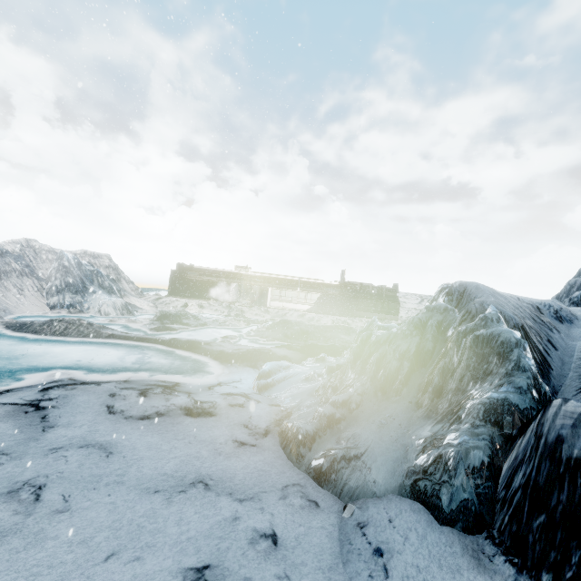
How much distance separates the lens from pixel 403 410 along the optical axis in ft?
23.0

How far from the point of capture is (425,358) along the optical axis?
25.8 feet

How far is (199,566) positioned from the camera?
13.9 ft

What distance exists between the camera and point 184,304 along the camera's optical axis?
34906 millimetres

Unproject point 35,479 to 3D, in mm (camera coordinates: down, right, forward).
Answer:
(3604, -4848, 5531)

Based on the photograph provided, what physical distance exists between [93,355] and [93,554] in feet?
42.6

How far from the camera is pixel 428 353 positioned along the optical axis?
7953mm

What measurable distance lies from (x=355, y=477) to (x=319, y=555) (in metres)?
1.73

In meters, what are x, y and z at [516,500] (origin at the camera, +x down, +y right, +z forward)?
(3.12, 3.36, 4.31)

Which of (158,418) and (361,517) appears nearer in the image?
(361,517)

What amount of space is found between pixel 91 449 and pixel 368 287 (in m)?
39.4

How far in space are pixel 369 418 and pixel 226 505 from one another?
3.71m

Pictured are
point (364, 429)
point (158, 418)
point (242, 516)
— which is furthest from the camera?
point (158, 418)

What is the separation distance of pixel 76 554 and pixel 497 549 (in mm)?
6200

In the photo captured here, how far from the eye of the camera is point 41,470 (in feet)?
19.0

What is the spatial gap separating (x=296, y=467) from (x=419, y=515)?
2924 millimetres

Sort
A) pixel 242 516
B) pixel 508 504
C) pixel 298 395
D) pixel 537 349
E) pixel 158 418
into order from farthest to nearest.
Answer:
1. pixel 298 395
2. pixel 158 418
3. pixel 537 349
4. pixel 242 516
5. pixel 508 504

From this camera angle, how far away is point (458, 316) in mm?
8414

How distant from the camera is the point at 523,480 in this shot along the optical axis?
4.31 metres

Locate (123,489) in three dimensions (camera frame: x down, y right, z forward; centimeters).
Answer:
(387, -323, 564)

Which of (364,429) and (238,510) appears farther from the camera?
(364,429)

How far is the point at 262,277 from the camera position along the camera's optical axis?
4303cm

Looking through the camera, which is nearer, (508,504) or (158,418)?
(508,504)
